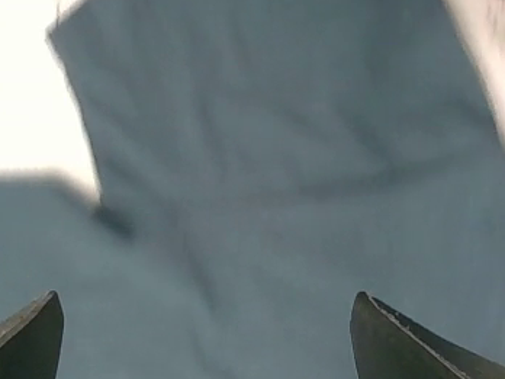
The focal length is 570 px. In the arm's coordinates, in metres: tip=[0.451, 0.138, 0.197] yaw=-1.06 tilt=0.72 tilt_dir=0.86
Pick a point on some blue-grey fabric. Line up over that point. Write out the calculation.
Blue-grey fabric: at (299, 154)
Where the gripper would land: (299, 207)
Error right in the image ≈ 0.000 m
Error up in the image ≈ 0.029 m
Image right, in the arm's axes = (cos(yaw), sin(yaw)) = (cos(-1.06), sin(-1.06)) = (0.489, -0.872)
Image up, in the arm's axes = (-sin(yaw), cos(yaw)) = (0.872, 0.489)
Move = error right * image right + error up * image up = 0.000 * (0.489, -0.872) + 0.029 * (0.872, 0.489) = (0.025, 0.014) m
Goal = tip + move = (0.451, 0.138) + (0.025, 0.014) = (0.476, 0.152) m
Length of the move = sqrt(0.025^2 + 0.014^2) = 0.029 m
Lined up already (within 0.02 m)? 0.029 >= 0.02, so no
